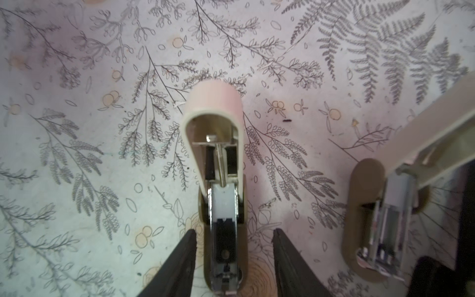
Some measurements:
In its own frame, the gripper should go toward the small cream stapler at [223, 182] by 0.2 inches left and 1.2 inches up.
